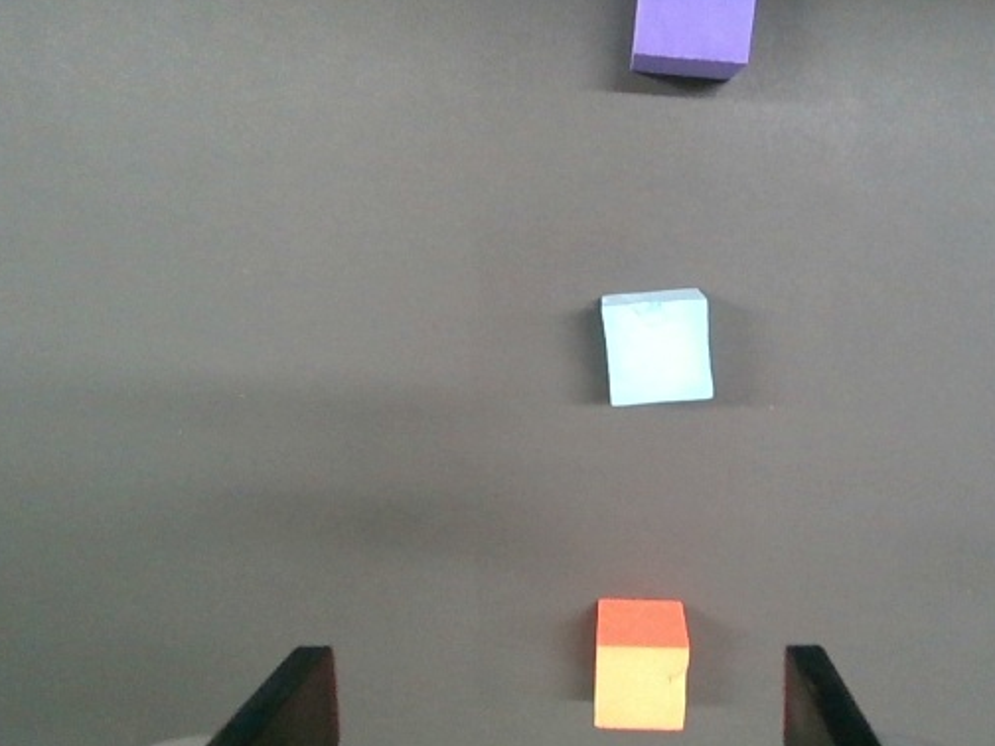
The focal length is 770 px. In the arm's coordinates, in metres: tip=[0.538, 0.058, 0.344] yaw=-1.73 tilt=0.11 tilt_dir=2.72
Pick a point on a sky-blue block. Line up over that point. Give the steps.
Sky-blue block: pixel (654, 330)
Where the gripper would land: (588, 376)
Offset right in the image ~ 0.041 m
Offset up in the image ~ 0.038 m
Image right, in the arm's axes = (cos(yaw), sin(yaw)) = (cos(-1.73), sin(-1.73)) = (-0.159, -0.987)
Image up, in the arm's axes = (-sin(yaw), cos(yaw)) = (0.987, -0.159)
Move = offset right * image right + offset up * image up = 0.041 * (-0.159, -0.987) + 0.038 * (0.987, -0.159) = (0.031, -0.047) m
Target = tip + move = (0.538, 0.058) + (0.031, -0.047) = (0.569, 0.011) m
Distance to move = sqrt(0.031**2 + (-0.047)**2) = 0.056 m
Lined up already (within 0.02 m)? 0.056 >= 0.02, so no
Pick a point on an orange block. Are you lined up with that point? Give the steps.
Orange block: pixel (640, 636)
Where the gripper would land: (588, 376)
Offset right in the image ~ 0.034 m
Offset up in the image ~ -0.171 m
Image right, in the arm's axes = (cos(yaw), sin(yaw)) = (cos(-1.73), sin(-1.73)) = (-0.159, -0.987)
Image up, in the arm's axes = (-sin(yaw), cos(yaw)) = (0.987, -0.159)
Move = offset right * image right + offset up * image up = 0.034 * (-0.159, -0.987) + (-0.171) * (0.987, -0.159) = (-0.174, -0.006) m
Target = tip + move = (0.538, 0.058) + (-0.174, -0.006) = (0.364, 0.052) m
Distance to move = sqrt((-0.174)**2 + (-0.006)**2) = 0.174 m
Lined up (within 0.02 m)? 0.174 >= 0.02, so no
